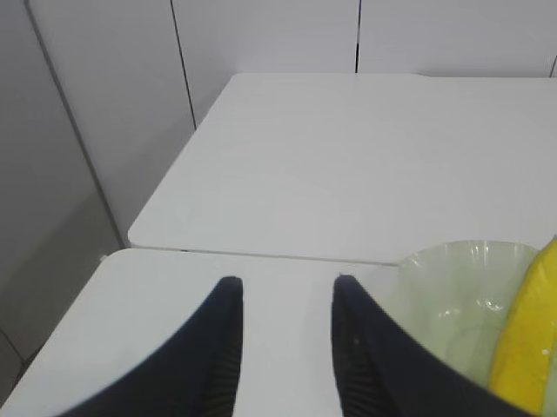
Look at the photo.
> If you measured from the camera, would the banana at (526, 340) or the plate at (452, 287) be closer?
banana
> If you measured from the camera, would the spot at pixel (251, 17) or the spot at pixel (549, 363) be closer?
spot at pixel (549, 363)
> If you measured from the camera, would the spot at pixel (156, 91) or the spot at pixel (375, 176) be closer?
spot at pixel (375, 176)
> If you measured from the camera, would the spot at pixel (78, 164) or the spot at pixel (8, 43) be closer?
spot at pixel (8, 43)
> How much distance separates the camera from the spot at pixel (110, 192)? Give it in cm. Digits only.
126.1
